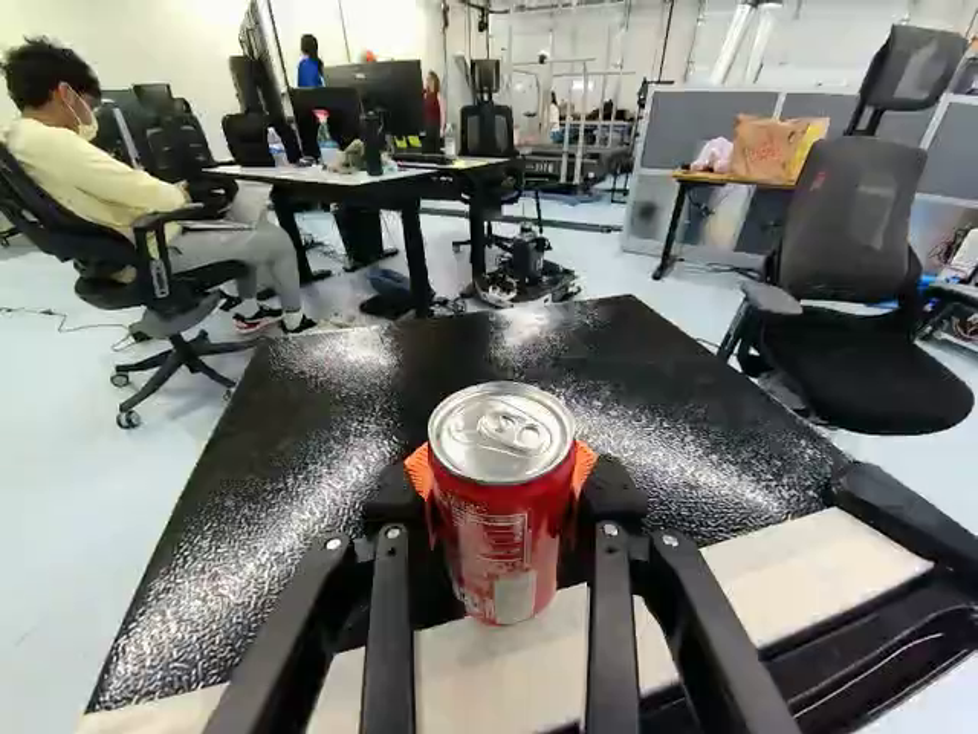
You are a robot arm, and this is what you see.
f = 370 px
- the red can measured width: 5 cm.
- the red can longest visible dimension: 11 cm.
- line length the pale strip to the red can: 19 cm.
